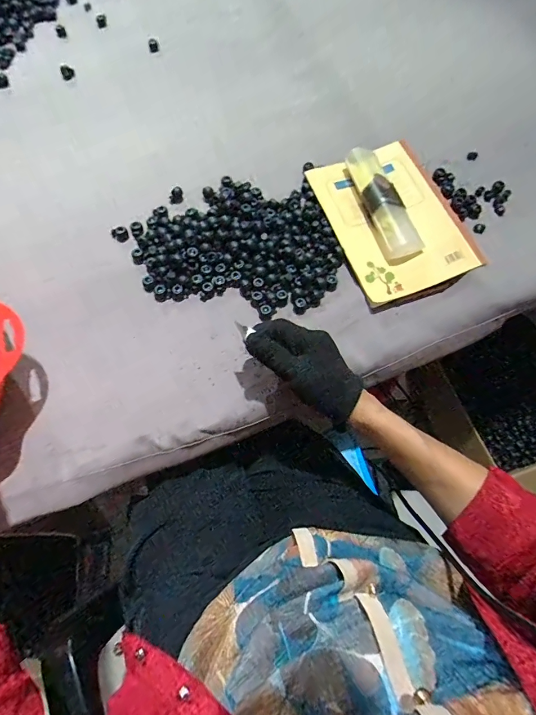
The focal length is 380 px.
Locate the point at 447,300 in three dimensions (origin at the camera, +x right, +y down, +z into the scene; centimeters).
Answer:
(21.4, -6.7, 44.9)

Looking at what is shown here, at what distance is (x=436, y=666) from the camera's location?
0.256 m

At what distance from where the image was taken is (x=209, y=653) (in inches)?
12.42

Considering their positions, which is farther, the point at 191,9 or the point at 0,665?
the point at 191,9

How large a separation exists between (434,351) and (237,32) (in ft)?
1.963

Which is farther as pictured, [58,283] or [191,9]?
[191,9]

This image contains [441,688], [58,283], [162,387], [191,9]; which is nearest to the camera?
[441,688]

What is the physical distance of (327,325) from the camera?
43.6 centimetres

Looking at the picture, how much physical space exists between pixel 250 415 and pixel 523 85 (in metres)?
0.944

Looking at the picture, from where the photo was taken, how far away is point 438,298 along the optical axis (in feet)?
1.482

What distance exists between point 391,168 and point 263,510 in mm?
463

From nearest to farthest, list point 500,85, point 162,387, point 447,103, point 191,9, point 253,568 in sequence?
point 253,568 → point 162,387 → point 191,9 → point 500,85 → point 447,103

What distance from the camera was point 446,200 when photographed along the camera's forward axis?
469 millimetres

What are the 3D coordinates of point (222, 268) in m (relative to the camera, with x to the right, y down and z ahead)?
(-0.054, -0.104, 0.444)

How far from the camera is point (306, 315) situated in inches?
17.18

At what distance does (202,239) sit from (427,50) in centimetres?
100.8

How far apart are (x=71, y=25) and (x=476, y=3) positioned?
2.768ft

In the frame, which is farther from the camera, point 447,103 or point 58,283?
point 447,103

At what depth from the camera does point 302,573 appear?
0.315 m

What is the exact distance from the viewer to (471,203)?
47.0 cm

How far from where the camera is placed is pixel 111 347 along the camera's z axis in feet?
1.386

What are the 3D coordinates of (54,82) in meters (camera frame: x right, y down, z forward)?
(-0.326, -0.420, 0.576)

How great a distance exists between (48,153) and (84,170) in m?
0.058
